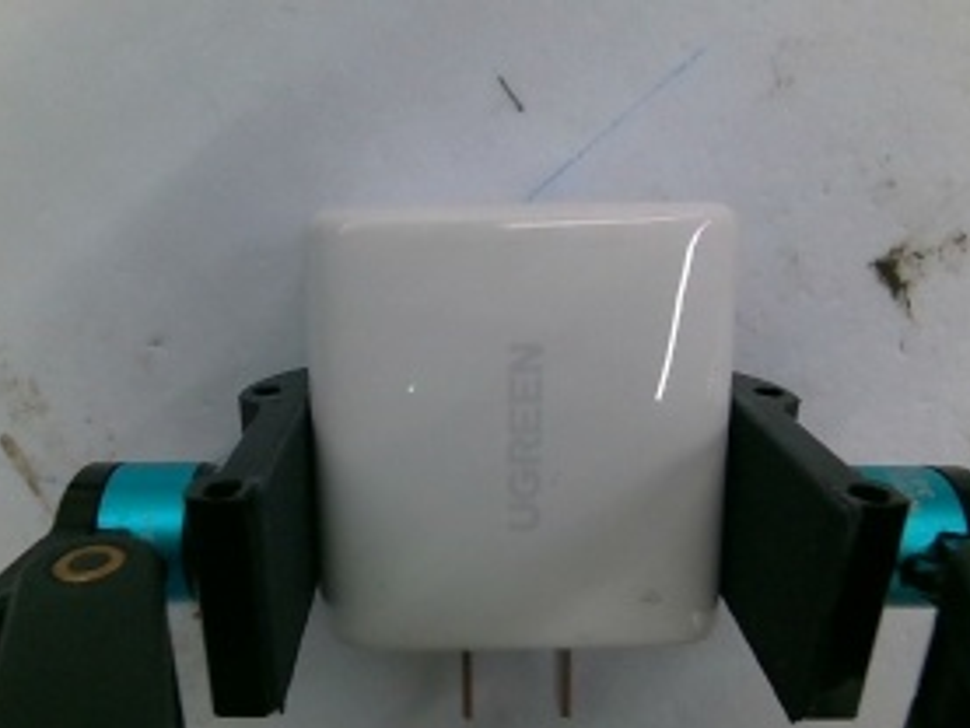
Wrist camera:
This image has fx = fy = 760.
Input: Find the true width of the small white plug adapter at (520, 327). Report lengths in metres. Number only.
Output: 0.042
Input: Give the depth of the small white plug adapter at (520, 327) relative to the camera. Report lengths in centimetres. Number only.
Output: 7.6
